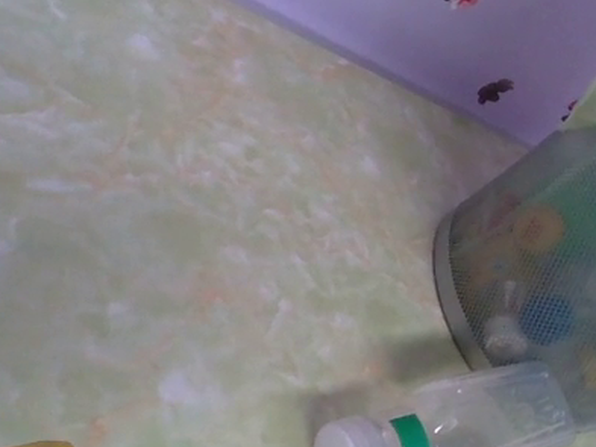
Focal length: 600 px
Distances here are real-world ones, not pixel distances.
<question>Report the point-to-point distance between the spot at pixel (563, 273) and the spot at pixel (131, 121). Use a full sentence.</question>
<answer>Taking depth into account, the spot at pixel (563, 273) and the spot at pixel (131, 121) are 10.8 inches apart.</answer>
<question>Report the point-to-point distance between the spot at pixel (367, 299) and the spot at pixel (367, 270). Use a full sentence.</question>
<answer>Taking depth into account, the spot at pixel (367, 299) and the spot at pixel (367, 270) are 0.9 inches apart.</answer>
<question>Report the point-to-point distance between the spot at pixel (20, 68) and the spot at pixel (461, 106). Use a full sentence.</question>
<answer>Taking depth into account, the spot at pixel (20, 68) and the spot at pixel (461, 106) are 18.1 inches apart.</answer>
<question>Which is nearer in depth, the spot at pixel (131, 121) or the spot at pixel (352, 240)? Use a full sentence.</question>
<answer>Checking the spot at pixel (131, 121) against the spot at pixel (352, 240), the one with less depth is the spot at pixel (131, 121).</answer>
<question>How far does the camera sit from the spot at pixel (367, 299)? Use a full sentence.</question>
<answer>The spot at pixel (367, 299) is at a depth of 15.5 inches.</answer>
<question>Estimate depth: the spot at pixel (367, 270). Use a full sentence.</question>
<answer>The distance from the camera to the spot at pixel (367, 270) is 16.0 inches.</answer>
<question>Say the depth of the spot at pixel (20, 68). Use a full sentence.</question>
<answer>The estimated depth of the spot at pixel (20, 68) from the camera is 13.0 inches.</answer>
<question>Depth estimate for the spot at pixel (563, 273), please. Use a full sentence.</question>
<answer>The z-distance from the camera to the spot at pixel (563, 273) is 13.9 inches.</answer>
